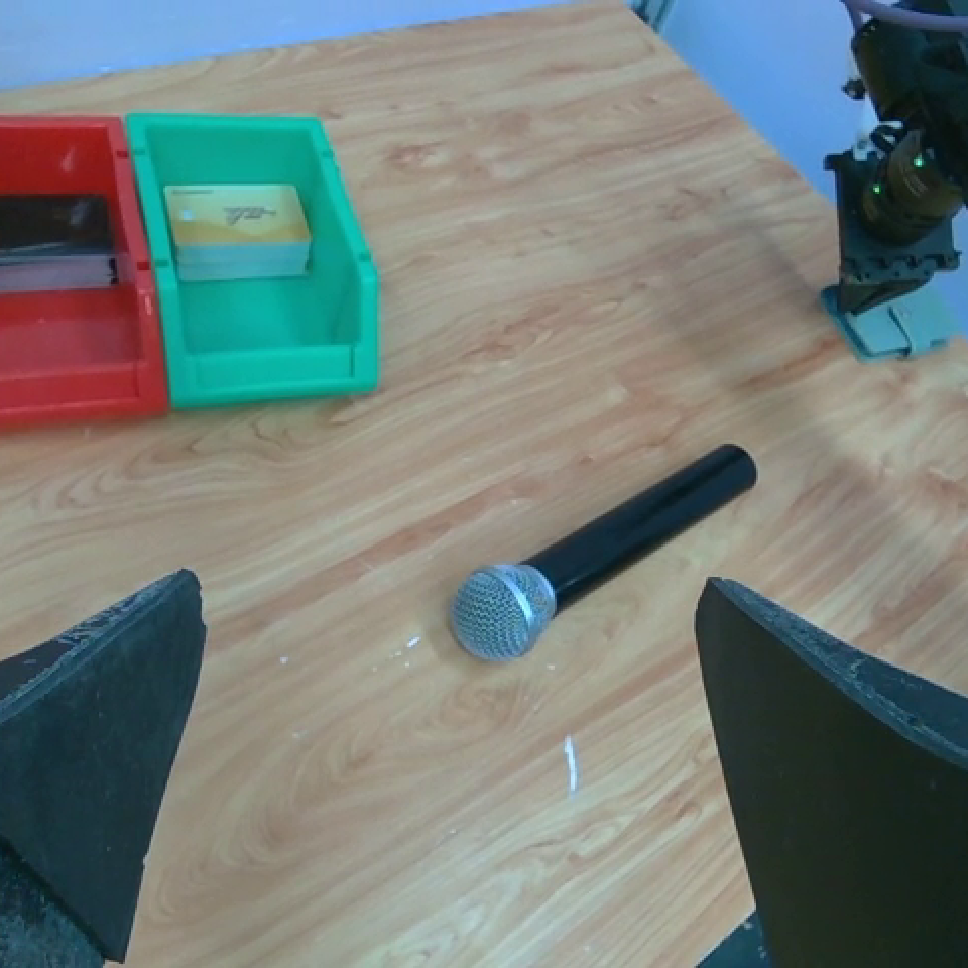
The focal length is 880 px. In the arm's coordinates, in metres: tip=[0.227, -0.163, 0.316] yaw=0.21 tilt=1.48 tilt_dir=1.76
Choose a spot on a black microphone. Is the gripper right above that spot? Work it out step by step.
Black microphone: at (509, 599)
Spot straight below the gripper: (302, 891)
Error right in the picture ≈ 0.088 m
Error up in the picture ≈ 0.134 m
Picture right, in the arm's axes = (cos(yaw), sin(yaw)) = (cos(0.21), sin(0.21)) = (0.978, 0.208)
Picture up, in the arm's axes = (-sin(yaw), cos(yaw)) = (-0.208, 0.978)
Move = error right × picture right + error up × picture up = 0.088 × (0.978, 0.208) + 0.134 × (-0.208, 0.978) = (0.058, 0.149) m
Target = tip + move = (0.227, -0.163) + (0.058, 0.149) = (0.285, -0.014) m
Length of the move = √(0.058² + 0.149²) = 0.160 m
Lined up (within 0.02 m)? 0.160 ≥ 0.02, so no
